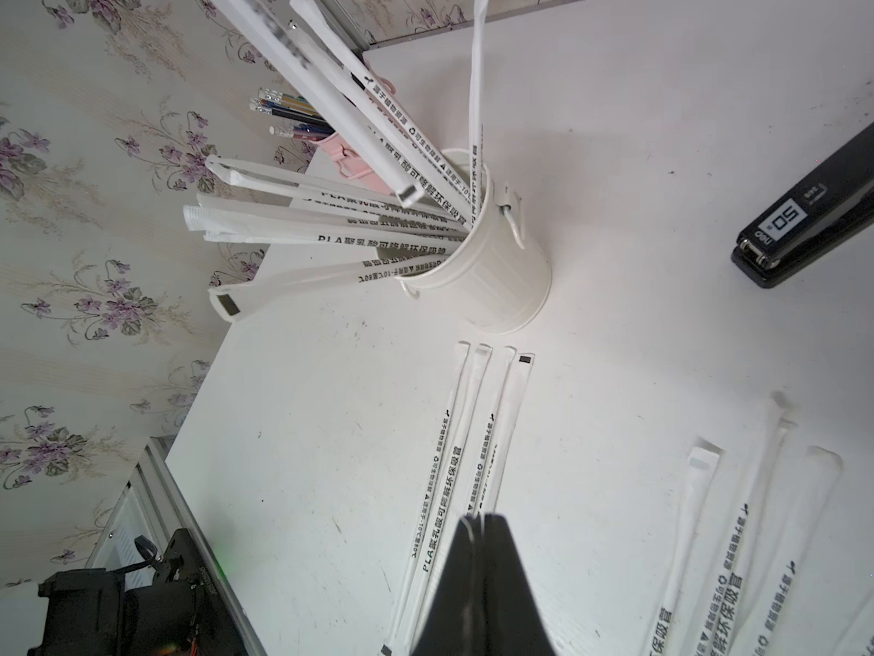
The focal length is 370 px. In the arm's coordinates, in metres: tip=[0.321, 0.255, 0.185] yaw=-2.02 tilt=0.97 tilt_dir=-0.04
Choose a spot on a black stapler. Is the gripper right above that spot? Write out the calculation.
Black stapler: pixel (862, 174)
Where the gripper would land: (615, 508)
Gap right in the image ≈ 0.153 m
Gap up in the image ≈ 0.153 m
Image right, in the arm's axes = (cos(yaw), sin(yaw)) = (cos(-2.02), sin(-2.02)) = (-0.434, -0.901)
Image up, in the arm's axes = (-sin(yaw), cos(yaw)) = (0.901, -0.434)
Move = gap right * image right + gap up * image up = 0.153 * (-0.434, -0.901) + 0.153 * (0.901, -0.434) = (0.071, -0.204) m
New position = tip + move = (0.321, 0.255) + (0.071, -0.204) = (0.392, 0.051) m
Distance to move = sqrt(0.071^2 + (-0.204)^2) = 0.216 m
Lined up (within 0.02 m)? 0.216 >= 0.02, so no
